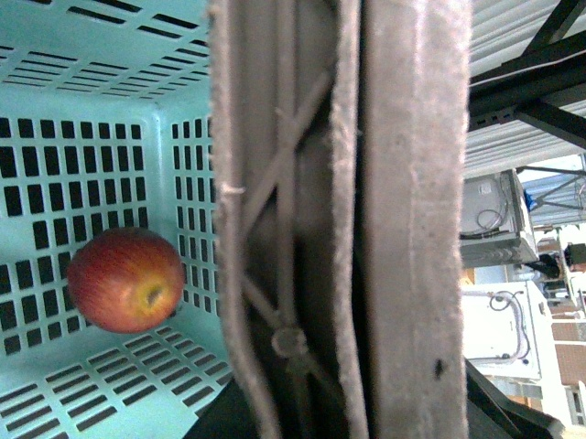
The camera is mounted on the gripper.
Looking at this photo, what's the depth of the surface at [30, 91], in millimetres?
238
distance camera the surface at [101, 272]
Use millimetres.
240
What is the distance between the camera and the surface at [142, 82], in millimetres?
254
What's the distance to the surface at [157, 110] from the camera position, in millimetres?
311
